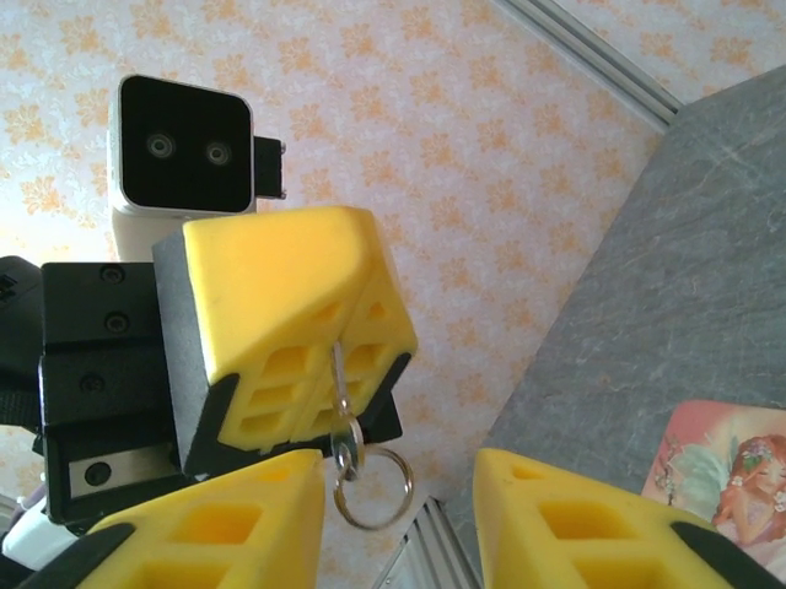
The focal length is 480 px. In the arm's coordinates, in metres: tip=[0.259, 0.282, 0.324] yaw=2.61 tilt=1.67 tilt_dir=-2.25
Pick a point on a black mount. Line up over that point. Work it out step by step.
Black mount: at (105, 368)
Spot straight below the gripper: (399, 470)
Error right in the image ≈ -0.042 m
Error up in the image ≈ 0.037 m
Image right, in the arm's axes = (cos(yaw), sin(yaw)) = (cos(2.61), sin(2.61)) = (-0.862, 0.507)
Image up, in the arm's axes = (-sin(yaw), cos(yaw)) = (-0.507, -0.862)
Move = error right × image right + error up × image up = -0.042 × (-0.862, 0.507) + 0.037 × (-0.507, -0.862) = (0.017, -0.053) m
New position = tip + move = (0.259, 0.282) + (0.017, -0.053) = (0.276, 0.229) m
Length of the move = √(0.017² + (-0.053)²) = 0.056 m
Already lined up (within 0.02 m)? 0.056 ≥ 0.02, so no
